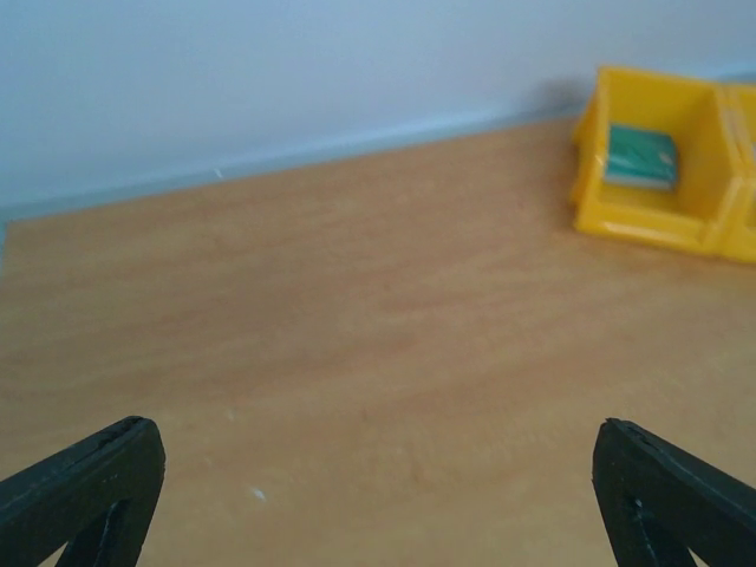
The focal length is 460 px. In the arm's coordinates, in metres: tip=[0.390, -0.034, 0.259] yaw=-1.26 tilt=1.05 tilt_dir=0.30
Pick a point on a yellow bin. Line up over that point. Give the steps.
Yellow bin: at (686, 219)
Where the gripper would land: (370, 545)
Error right in the image ≈ 0.269 m
Error up in the image ≈ 0.246 m
Image right, in the arm's axes = (cos(yaw), sin(yaw)) = (cos(-1.26), sin(-1.26)) = (0.306, -0.952)
Image up, in the arm's axes = (-sin(yaw), cos(yaw)) = (0.952, 0.306)
Move = error right * image right + error up * image up = 0.269 * (0.306, -0.952) + 0.246 * (0.952, 0.306) = (0.317, -0.181) m
Target = tip + move = (0.390, -0.034) + (0.317, -0.181) = (0.707, -0.215) m
Length of the move = sqrt(0.317^2 + (-0.181)^2) = 0.365 m
Lined up to begin with (within 0.02 m)? 0.365 >= 0.02, so no
